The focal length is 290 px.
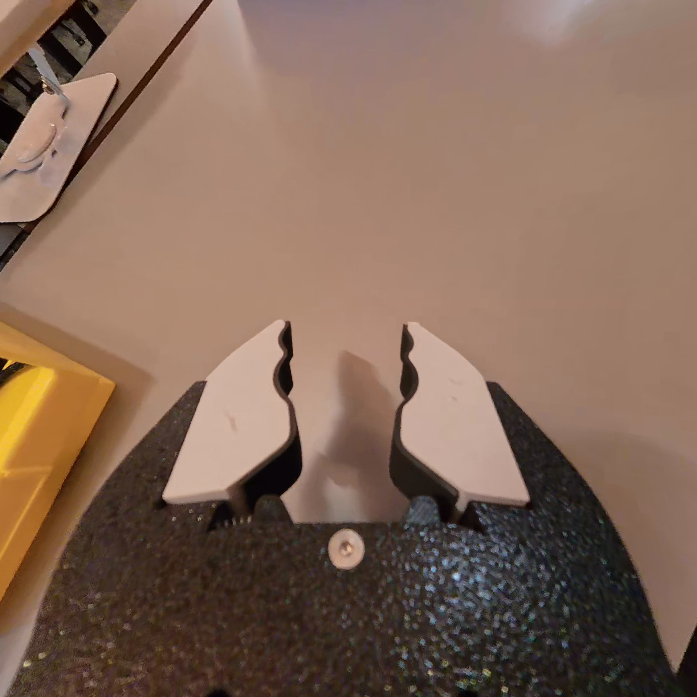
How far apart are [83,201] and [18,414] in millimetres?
260

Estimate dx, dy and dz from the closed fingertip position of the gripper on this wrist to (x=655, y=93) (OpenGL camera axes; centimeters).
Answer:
(18.1, 13.9, -2.9)

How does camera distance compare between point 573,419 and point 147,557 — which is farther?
point 573,419

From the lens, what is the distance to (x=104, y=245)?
0.926ft

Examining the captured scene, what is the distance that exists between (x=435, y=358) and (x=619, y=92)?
224mm

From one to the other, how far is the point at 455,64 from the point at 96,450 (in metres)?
0.39

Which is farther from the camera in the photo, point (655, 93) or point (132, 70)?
point (132, 70)

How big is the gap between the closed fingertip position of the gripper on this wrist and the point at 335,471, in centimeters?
8.1

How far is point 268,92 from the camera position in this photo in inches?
11.02

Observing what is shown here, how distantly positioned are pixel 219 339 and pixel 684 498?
25.8 cm

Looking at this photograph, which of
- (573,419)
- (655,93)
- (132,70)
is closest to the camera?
(573,419)

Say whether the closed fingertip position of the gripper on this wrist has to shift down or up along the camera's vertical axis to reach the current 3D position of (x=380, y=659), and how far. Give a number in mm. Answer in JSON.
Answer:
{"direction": "down", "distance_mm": 51}

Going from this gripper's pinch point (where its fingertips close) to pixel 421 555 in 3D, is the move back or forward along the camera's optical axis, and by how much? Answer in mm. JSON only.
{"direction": "back", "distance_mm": 95}

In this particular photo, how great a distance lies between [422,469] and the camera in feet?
0.22

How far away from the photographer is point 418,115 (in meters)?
0.22

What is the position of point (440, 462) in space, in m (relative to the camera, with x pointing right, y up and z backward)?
(0.021, -0.026, -0.068)

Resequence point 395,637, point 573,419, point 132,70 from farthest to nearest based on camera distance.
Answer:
point 132,70 > point 573,419 > point 395,637

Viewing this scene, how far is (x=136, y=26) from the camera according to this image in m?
0.41

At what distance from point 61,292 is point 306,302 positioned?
260mm

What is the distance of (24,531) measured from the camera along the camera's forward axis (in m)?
0.19

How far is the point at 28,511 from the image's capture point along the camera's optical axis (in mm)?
183

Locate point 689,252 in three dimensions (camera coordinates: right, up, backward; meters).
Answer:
(0.168, 0.047, -0.144)

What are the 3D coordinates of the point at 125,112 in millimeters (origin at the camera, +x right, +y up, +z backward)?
(-267, 282, -349)

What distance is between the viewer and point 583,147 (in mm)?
176

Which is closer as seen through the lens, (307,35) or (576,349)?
(576,349)

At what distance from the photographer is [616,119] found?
0.17 meters

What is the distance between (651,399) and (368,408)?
131mm
